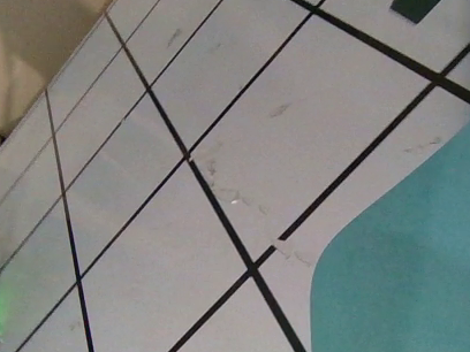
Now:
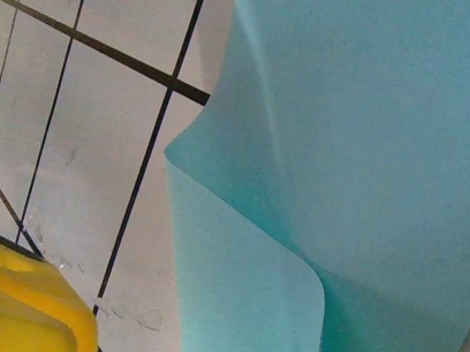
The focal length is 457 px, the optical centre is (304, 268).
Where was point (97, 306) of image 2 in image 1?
[274, 247]
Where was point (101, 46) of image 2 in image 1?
[349, 28]
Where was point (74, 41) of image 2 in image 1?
[314, 17]
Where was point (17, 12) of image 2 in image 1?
out of view
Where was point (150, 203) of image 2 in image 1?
[378, 172]
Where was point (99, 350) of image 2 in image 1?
[265, 287]
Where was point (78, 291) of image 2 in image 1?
[252, 229]
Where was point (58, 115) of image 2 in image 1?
[270, 72]
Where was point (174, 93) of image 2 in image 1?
[437, 88]
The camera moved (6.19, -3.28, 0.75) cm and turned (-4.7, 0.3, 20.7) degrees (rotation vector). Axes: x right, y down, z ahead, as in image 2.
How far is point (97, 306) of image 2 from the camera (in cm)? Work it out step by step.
Match in image 1: (274, 247)
Lens distortion: small
Without the rotation = (274, 247) rotated by (4.7, -0.3, -20.7) degrees = (259, 223)
Parallax in x = 259 - 97 = 162 px
Pixels from centre = 259 - 304 = -45 px
Depth = (focal length * move right - pixels from centre * move ahead) / parallax = (457 * 6.19 - (-45) * 0.75) / 162 = (2828.83 - (-33.75)) / 162 = 2862.58 / 162 = 17.7 cm
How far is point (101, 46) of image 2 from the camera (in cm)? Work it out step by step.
Match in image 1: (349, 28)
Lens distortion: small
Without the rotation = (349, 28) rotated by (4.7, -0.3, -20.7) degrees = (250, -21)
Parallax in x = 250 - 101 = 149 px
Pixels from centre = 250 - 304 = -54 px
Depth = (focal length * move right - pixels from centre * move ahead) / parallax = (457 * 6.19 - (-54) * 0.75) / 149 = (2828.83 - (-40.5)) / 149 = 2869.33 / 149 = 19.3 cm
